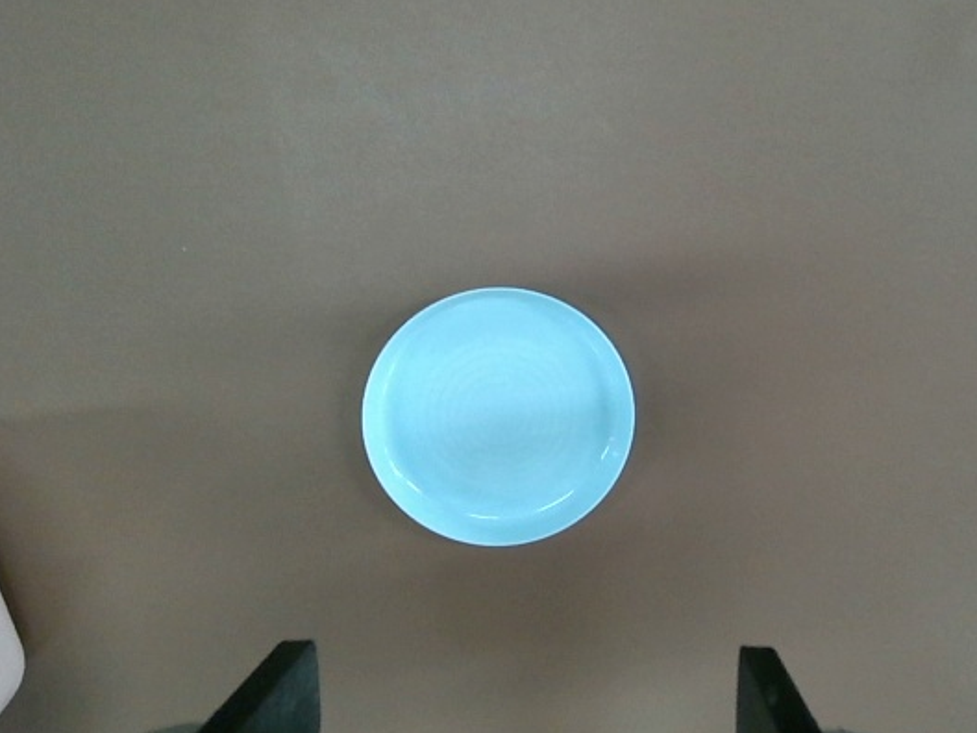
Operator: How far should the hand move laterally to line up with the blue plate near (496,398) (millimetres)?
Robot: left by 45
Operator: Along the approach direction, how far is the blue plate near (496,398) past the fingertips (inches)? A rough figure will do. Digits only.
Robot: 13
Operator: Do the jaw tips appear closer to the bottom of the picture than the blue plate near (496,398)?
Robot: yes
